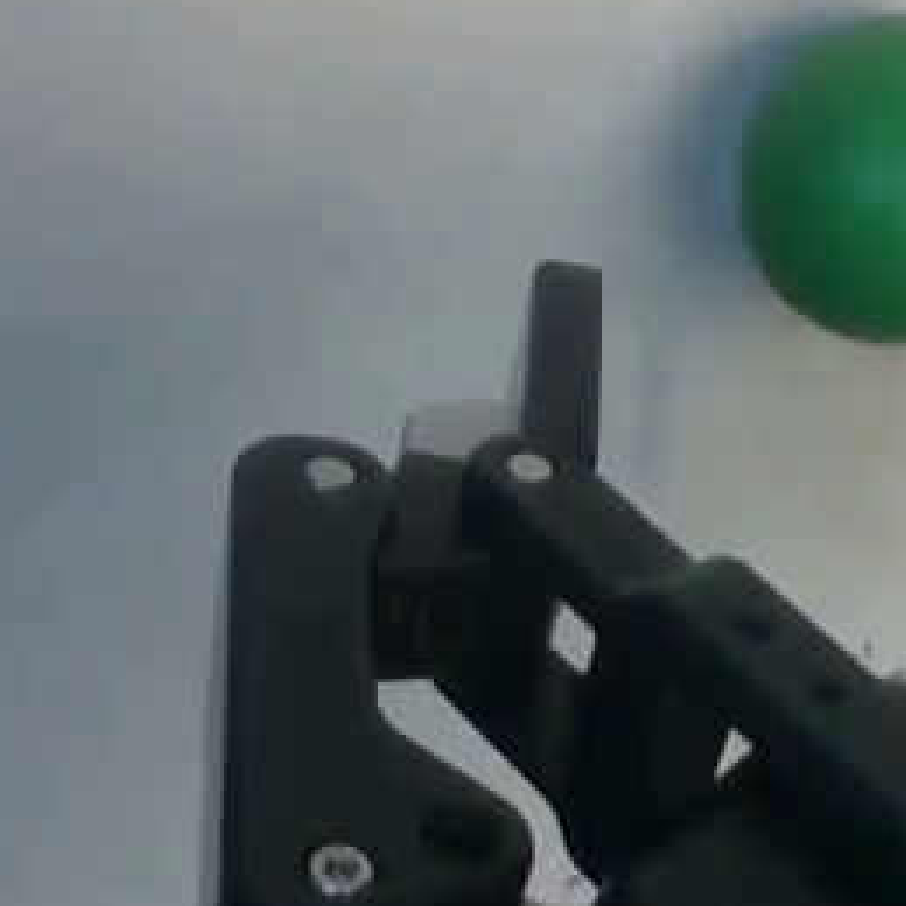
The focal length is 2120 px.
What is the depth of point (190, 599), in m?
0.365
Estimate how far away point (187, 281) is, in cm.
32.8
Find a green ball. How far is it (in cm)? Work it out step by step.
Location: (890, 159)
Opposite edges: (895, 15), (895, 341)
Apparent size = 341 - 15 = 326 px
Physical size ~ 4.3 cm
Depth = focal length * physical size / apparent size = 2120 * 4.3 / 326 = 28.0 cm
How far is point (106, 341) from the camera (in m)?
0.333
